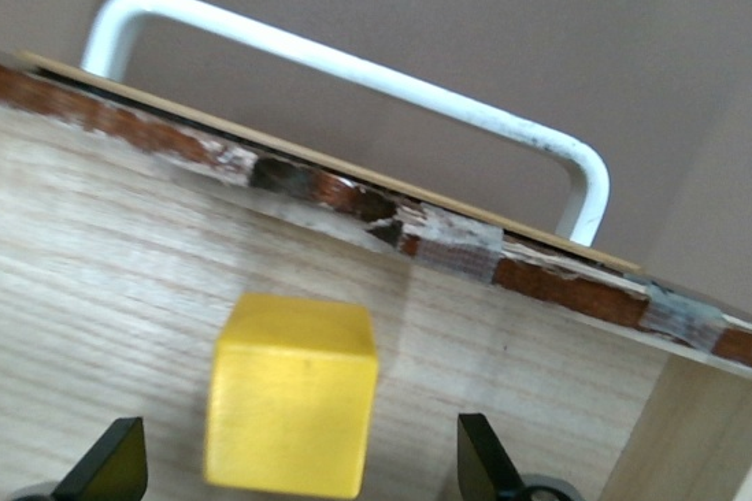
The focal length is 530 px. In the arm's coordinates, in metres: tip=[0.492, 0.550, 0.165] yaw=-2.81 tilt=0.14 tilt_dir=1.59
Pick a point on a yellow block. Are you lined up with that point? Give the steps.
Yellow block: at (291, 396)
Where the gripper would land: (302, 424)
Gap right in the image ≈ -0.003 m
Gap up in the image ≈ 0.013 m
Image right, in the arm's axes = (cos(yaw), sin(yaw)) = (cos(-2.81), sin(-2.81)) = (-0.946, -0.326)
Image up, in the arm's axes = (-sin(yaw), cos(yaw)) = (0.326, -0.946)
Move = gap right × image right + gap up × image up = -0.003 × (-0.946, -0.326) + 0.013 × (0.326, -0.946) = (0.007, -0.011) m
New position = tip + move = (0.492, 0.550) + (0.007, -0.011) = (0.499, 0.539) m
Distance to move = √(0.007² + (-0.011)²) = 0.013 m
Lined up (within 0.02 m)? 0.013 < 0.02, so yes
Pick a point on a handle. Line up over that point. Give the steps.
Handle: at (348, 71)
Where the gripper would land: (302, 424)
Gap right in the image ≈ 0.014 m
Gap up in the image ≈ 0.105 m
Image right, in the arm's axes = (cos(yaw), sin(yaw)) = (cos(-2.81), sin(-2.81)) = (-0.946, -0.326)
Image up, in the arm's axes = (-sin(yaw), cos(yaw)) = (0.326, -0.946)
Move = gap right × image right + gap up × image up = 0.014 × (-0.946, -0.326) + 0.105 × (0.326, -0.946) = (0.021, -0.104) m
New position = tip + move = (0.492, 0.550) + (0.021, -0.104) = (0.513, 0.446) m
Distance to move = √(0.021² + (-0.104)²) = 0.106 m
Already lined up (within 0.02 m)? 0.106 ≥ 0.02, so no
